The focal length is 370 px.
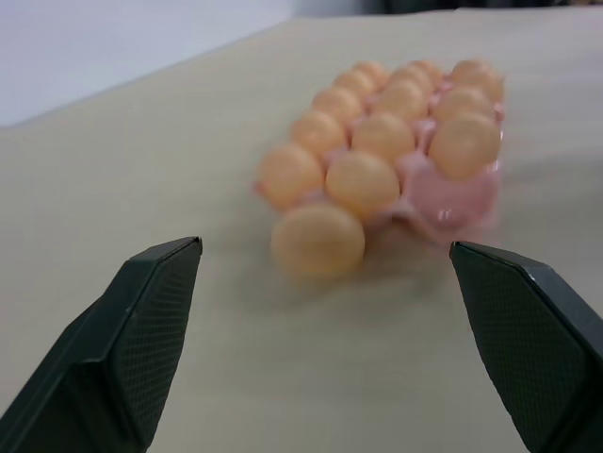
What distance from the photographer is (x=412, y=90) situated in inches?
10.02

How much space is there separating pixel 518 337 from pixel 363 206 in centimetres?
11.5

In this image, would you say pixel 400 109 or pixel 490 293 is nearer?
pixel 490 293

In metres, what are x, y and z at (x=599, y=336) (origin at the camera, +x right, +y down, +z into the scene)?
(0.048, 0.018, 0.059)

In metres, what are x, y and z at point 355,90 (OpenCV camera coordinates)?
(0.042, -0.106, 0.284)

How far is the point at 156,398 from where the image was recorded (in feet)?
0.234

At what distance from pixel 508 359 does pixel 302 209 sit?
116mm

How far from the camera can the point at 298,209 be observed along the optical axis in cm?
18.0

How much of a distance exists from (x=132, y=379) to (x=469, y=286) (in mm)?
78

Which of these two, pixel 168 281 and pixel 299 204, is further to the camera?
pixel 299 204

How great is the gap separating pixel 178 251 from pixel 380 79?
27.1cm

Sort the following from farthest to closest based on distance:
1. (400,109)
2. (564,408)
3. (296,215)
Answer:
(400,109)
(296,215)
(564,408)

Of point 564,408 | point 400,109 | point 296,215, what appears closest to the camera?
point 564,408

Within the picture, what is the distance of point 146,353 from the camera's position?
0.222ft

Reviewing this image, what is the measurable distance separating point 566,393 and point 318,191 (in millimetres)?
152

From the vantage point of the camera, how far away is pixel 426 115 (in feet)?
0.835

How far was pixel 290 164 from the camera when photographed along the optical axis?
20.1 cm

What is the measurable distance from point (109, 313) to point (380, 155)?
0.584 ft

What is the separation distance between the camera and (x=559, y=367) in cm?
6.2

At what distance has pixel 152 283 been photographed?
70 millimetres

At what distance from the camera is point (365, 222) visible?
0.618 feet

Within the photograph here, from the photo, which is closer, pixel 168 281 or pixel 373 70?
pixel 168 281

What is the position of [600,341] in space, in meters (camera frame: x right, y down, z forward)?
(0.048, 0.018, 0.058)
